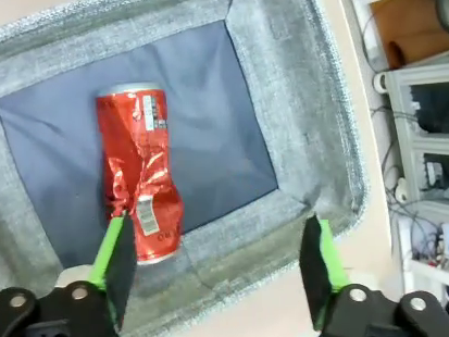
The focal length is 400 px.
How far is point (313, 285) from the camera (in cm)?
11.7
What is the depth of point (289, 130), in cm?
35.0
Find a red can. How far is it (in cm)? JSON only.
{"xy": [132, 110], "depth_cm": 25.9}
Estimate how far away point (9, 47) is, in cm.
22.9
